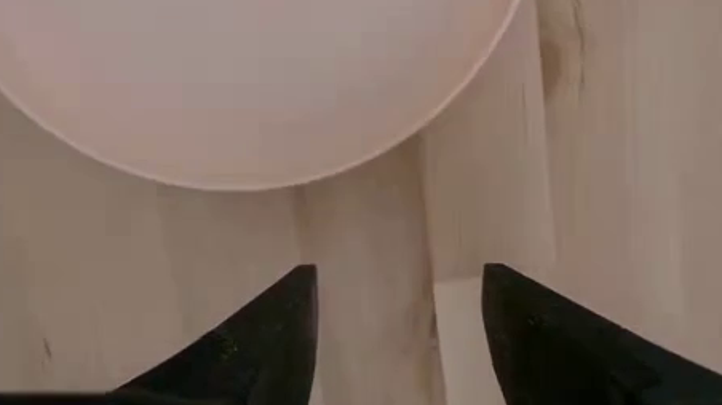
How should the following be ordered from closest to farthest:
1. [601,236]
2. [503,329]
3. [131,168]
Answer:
[503,329] → [131,168] → [601,236]

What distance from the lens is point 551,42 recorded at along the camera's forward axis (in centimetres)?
17.3

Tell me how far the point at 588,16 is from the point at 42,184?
0.193 metres

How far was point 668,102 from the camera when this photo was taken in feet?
0.585

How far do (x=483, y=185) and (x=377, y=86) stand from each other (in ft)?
0.164

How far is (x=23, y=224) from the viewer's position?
176 mm

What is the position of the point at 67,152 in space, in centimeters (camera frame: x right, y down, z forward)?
(-9.9, -1.7, 17.2)

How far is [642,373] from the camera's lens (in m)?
0.061

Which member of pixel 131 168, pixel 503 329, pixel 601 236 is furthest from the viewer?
pixel 601 236

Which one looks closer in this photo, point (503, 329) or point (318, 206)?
point (503, 329)

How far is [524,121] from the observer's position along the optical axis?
0.581 feet

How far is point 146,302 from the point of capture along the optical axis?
7.16 inches

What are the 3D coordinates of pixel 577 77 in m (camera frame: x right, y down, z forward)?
(0.074, -0.043, 0.176)

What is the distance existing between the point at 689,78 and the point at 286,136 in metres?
0.140

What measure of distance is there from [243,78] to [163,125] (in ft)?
0.101

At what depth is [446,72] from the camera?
0.166 metres

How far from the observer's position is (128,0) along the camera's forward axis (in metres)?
0.165

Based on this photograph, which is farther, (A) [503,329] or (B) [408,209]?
(B) [408,209]

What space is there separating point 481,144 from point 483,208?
22 millimetres

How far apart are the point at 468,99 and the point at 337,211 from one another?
0.192 feet

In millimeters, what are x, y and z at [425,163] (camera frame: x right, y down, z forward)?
(22, -13, 178)

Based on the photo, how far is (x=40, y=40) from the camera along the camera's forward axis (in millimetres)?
166
